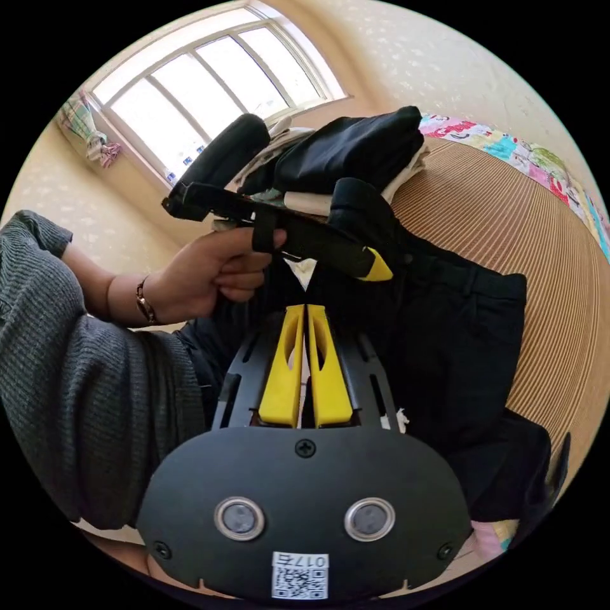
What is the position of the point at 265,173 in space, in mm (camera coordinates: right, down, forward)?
(-97, -315, 333)

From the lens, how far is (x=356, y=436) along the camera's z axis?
4.6 centimetres

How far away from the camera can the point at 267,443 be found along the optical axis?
44 millimetres

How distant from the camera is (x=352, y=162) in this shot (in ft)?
0.701

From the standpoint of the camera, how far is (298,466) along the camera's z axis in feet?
0.127

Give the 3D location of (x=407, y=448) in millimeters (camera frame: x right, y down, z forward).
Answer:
(32, 43, 41)

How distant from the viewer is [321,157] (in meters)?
0.239

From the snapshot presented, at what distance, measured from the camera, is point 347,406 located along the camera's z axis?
0.201 feet

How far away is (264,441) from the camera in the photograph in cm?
4.5

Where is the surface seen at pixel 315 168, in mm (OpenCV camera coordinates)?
(14, -233, 236)

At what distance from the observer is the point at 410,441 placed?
4.2 centimetres

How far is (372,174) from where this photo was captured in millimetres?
241

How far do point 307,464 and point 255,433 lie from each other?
19 millimetres
